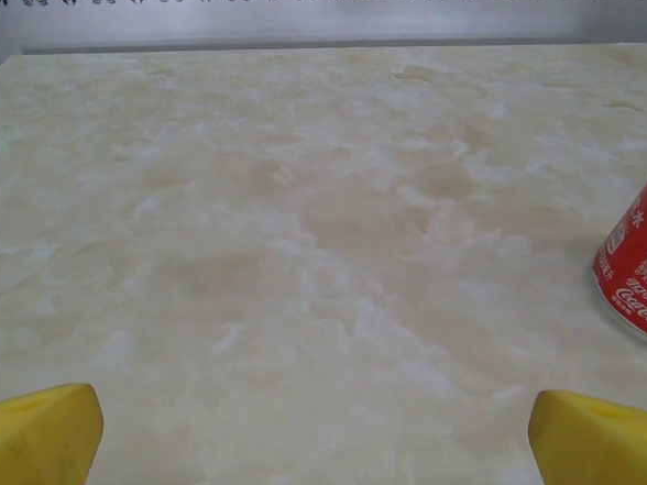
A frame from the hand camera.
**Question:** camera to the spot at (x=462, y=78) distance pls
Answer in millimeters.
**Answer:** 361mm

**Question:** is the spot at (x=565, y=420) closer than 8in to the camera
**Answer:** Yes

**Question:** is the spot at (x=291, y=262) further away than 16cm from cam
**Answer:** Yes

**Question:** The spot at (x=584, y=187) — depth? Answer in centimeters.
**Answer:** 26.4cm

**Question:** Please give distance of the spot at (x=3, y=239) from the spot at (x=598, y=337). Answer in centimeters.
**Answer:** 30.1cm

